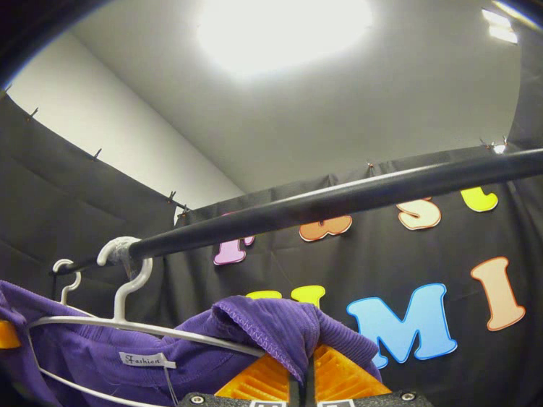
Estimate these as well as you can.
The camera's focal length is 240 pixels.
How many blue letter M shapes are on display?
There is one blue letter M.

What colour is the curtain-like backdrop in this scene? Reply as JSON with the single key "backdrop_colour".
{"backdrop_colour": "black"}

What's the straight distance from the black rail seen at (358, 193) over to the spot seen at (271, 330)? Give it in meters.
0.1

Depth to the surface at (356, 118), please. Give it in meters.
2.1

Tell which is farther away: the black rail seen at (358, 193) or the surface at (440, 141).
surface at (440, 141)

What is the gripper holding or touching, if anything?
The gripper's orange fingers are touching a piece of purple ribbed fabric.

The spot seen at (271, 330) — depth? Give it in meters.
0.1

